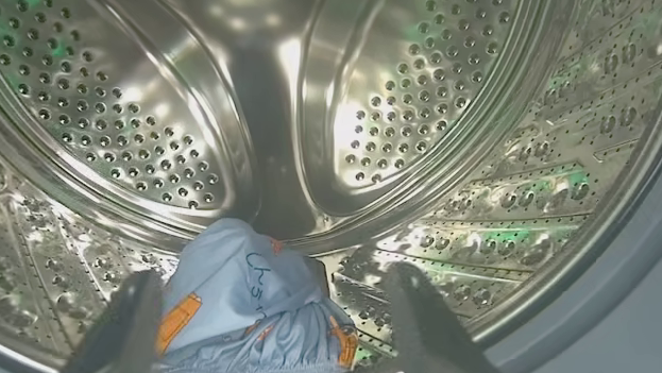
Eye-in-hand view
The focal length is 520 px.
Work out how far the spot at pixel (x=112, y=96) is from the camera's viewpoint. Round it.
43cm

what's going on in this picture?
two gripper fingers are reaching into a shiny metal drum full of small holes, where a light blue bundle of fabric with orange patches and dark handwriting-like marks is lying at the bottom.

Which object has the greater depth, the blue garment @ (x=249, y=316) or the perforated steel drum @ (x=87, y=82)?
the perforated steel drum

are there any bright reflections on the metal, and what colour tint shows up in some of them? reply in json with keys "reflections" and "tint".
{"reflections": true, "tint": "green"}

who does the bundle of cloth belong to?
i can't tell from the photo who owns it.

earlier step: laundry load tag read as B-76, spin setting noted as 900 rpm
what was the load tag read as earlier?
the load tag was read as B-76.

